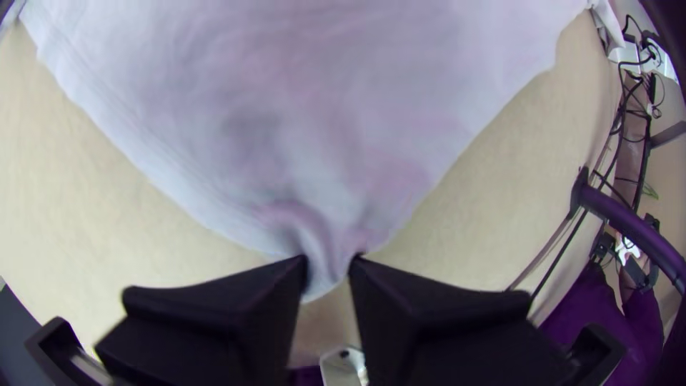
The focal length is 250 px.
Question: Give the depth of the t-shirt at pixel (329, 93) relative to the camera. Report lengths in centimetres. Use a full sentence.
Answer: Along the camera's viewing axis, the t-shirt at pixel (329, 93) is 9.3 centimetres out.

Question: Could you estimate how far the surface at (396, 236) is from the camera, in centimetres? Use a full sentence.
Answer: Along the camera's viewing axis, the surface at (396, 236) is 12.9 centimetres out.

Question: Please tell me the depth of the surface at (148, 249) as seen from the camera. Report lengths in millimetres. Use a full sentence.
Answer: In camera coordinates, the surface at (148, 249) has a depth of 101 millimetres.

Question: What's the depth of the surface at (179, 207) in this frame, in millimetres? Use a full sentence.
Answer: The distance from the camera to the surface at (179, 207) is 97 millimetres.

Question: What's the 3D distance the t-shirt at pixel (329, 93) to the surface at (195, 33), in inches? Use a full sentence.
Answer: The segment joining the t-shirt at pixel (329, 93) and the surface at (195, 33) has a length of 2.4 inches.

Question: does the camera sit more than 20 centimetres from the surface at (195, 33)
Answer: No

